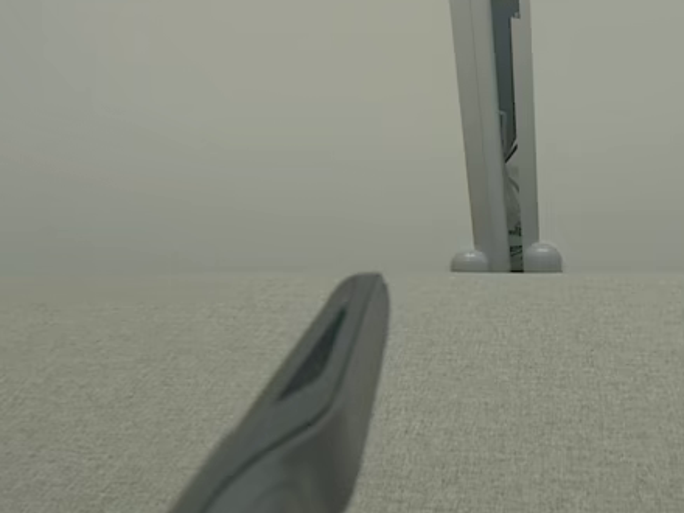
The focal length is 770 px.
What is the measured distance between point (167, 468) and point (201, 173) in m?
0.520

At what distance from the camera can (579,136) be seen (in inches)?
27.62

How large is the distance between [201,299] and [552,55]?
1.271 feet

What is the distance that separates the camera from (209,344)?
16.88 inches

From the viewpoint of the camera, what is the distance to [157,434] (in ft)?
1.175

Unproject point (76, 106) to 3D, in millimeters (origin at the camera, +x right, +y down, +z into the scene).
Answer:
(-254, -149, 828)

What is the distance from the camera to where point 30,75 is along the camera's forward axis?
82.6 cm

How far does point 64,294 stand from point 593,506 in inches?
14.52

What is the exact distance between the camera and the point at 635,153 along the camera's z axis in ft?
2.264

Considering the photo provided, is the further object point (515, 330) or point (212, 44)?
point (212, 44)

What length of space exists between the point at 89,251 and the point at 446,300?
1.853 ft

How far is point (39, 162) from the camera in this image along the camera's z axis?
871 millimetres

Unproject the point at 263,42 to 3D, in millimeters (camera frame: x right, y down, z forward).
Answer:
(-71, -199, 741)

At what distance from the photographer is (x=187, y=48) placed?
0.766 meters

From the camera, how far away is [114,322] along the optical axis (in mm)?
474

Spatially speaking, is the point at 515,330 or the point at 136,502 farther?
the point at 515,330

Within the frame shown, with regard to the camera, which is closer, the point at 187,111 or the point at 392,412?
the point at 392,412

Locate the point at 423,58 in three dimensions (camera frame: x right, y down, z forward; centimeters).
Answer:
(7.3, -18.3, 70.3)

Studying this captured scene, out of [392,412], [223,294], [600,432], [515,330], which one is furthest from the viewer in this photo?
[223,294]

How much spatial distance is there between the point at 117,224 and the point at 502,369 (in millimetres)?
608

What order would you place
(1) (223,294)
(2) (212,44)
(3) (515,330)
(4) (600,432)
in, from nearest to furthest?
(4) (600,432) < (3) (515,330) < (1) (223,294) < (2) (212,44)

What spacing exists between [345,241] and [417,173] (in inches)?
4.37

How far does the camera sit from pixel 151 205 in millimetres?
858
